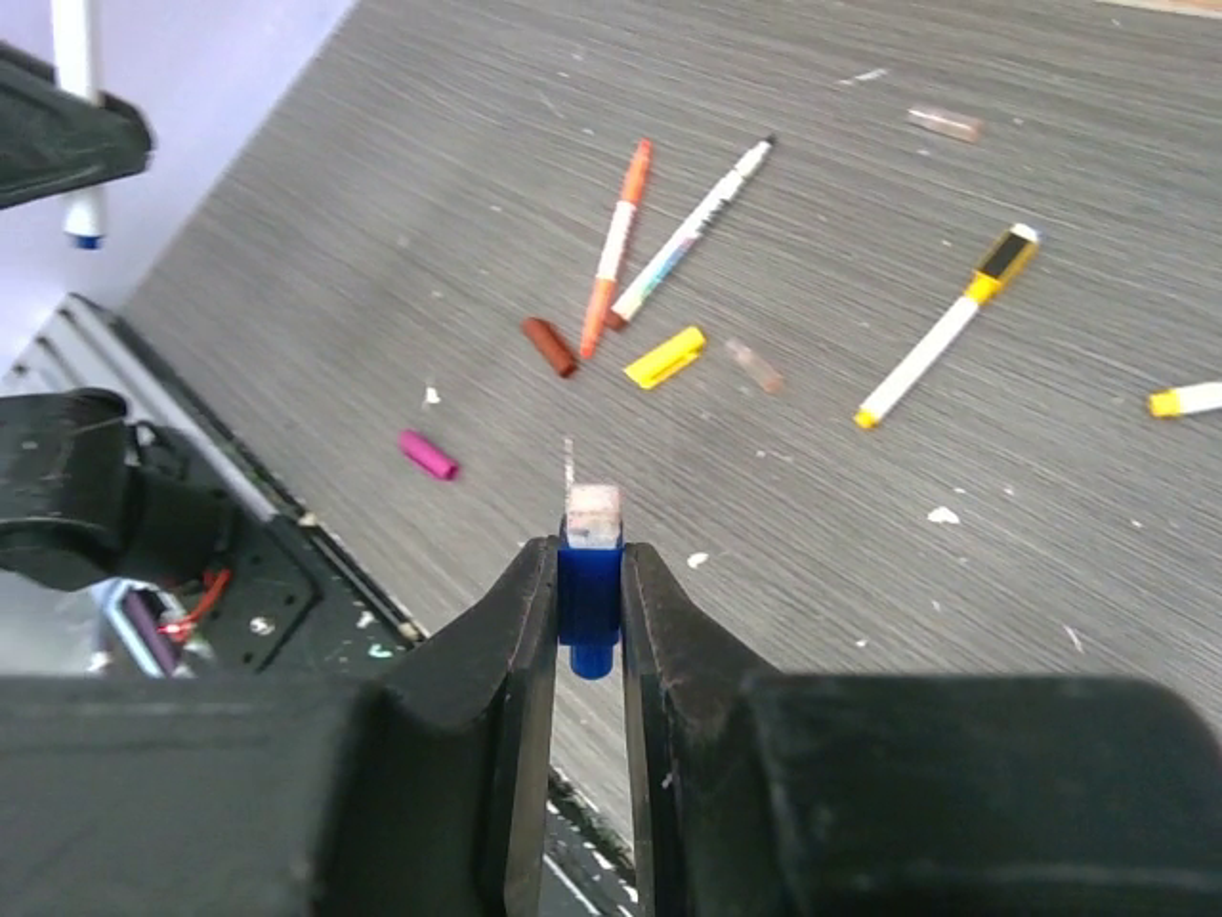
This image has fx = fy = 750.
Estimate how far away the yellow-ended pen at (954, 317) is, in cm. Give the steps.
Physical span ≈ 11.3 cm
Opposite edges: (861, 427), (1030, 230)
Apparent span = √((1030 − 861)² + (427 − 230)²) = 260 px
Distance from the camera = focal length × physical span / apparent span = 750 × 11.3 / 260 = 32.6 cm
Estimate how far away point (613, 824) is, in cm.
32.3
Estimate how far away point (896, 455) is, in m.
0.33
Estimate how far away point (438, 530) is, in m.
0.41
